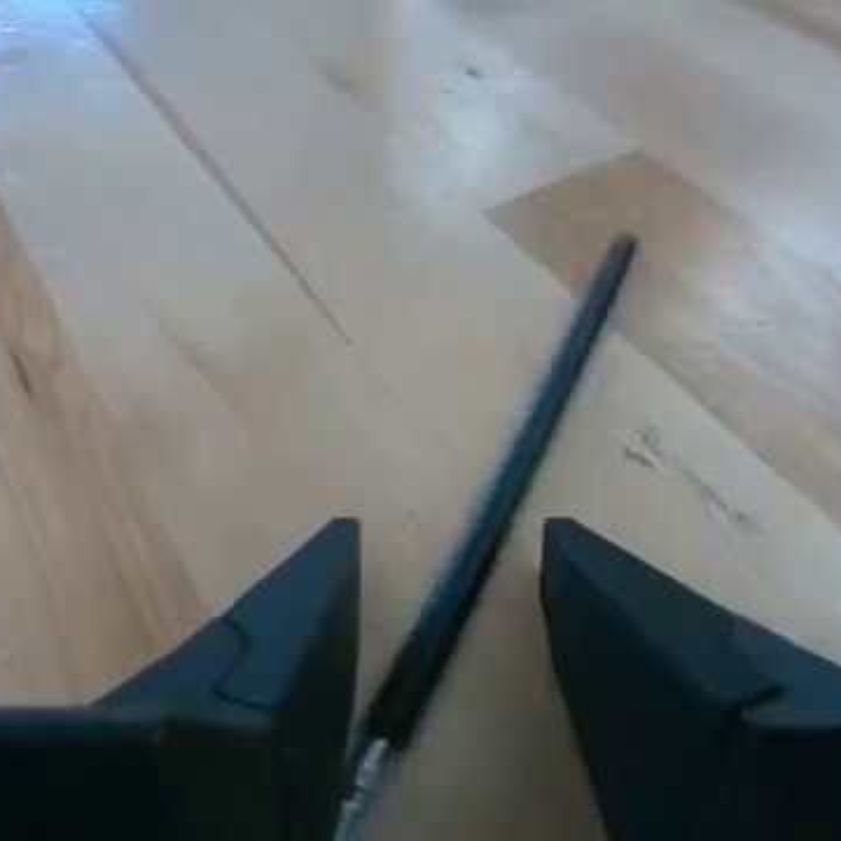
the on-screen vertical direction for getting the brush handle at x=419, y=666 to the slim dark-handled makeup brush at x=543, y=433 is up
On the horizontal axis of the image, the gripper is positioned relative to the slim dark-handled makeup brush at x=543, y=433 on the left.
